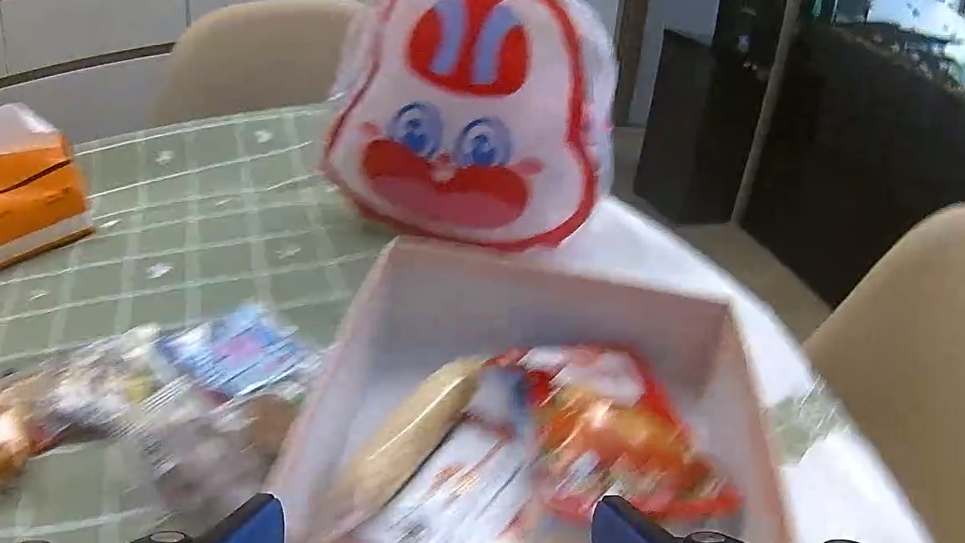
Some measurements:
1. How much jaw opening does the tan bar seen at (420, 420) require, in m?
Approximately 0.027 m
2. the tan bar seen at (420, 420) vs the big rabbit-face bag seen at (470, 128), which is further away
The big rabbit-face bag
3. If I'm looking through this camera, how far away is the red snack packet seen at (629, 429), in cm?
Approximately 27.4 cm
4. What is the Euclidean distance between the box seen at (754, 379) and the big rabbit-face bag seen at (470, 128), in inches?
Approximately 9.8 in
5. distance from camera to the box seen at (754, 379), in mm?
Approximately 276 mm
